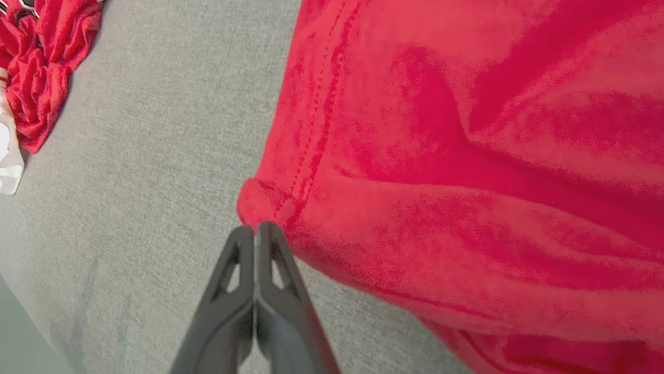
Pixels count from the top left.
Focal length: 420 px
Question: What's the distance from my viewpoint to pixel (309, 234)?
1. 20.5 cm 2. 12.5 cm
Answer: 2.

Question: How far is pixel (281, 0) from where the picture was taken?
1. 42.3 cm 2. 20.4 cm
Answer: 2.

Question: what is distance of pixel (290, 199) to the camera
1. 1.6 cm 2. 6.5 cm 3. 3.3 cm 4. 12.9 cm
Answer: 4.

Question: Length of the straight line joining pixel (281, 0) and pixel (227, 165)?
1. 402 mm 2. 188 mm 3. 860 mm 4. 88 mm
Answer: 4.

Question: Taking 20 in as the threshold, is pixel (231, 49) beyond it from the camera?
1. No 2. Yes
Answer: 1.

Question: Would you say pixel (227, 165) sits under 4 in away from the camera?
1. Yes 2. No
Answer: 2.

